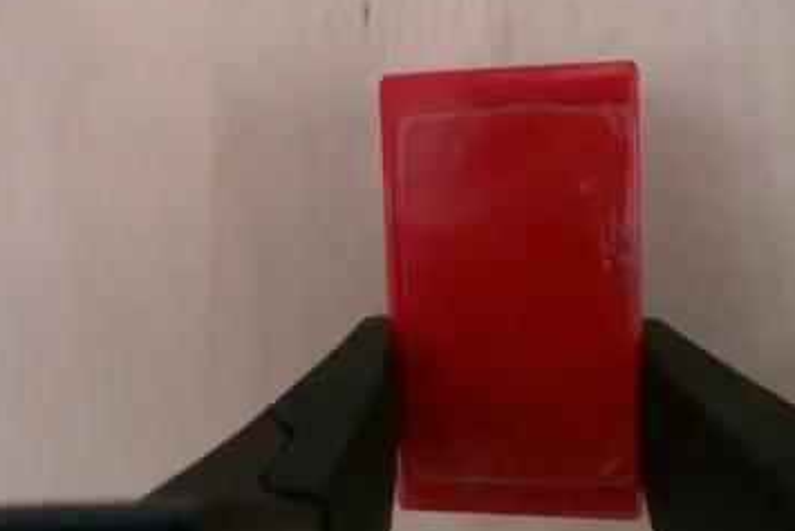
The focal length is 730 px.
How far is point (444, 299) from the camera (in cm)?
9.4
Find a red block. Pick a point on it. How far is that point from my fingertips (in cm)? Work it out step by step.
Where the fingertips would meet: at (522, 351), depth: about 10.9 cm
Red block: at (511, 140), depth: about 9.0 cm
Forward = object depth - fingertip depth = 9.0 - 10.9 = -1.9 cm
Right of the fingertips: about -0.3 cm
Down from the fingertips: about -2.9 cm
Distance = sqrt(forward^2 + right^2 + down^2) = sqrt((-1.9)^2 + (-0.3)^2 + (-2.9)^2) = 3.5 cm
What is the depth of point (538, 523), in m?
0.116
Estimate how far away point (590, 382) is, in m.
0.091
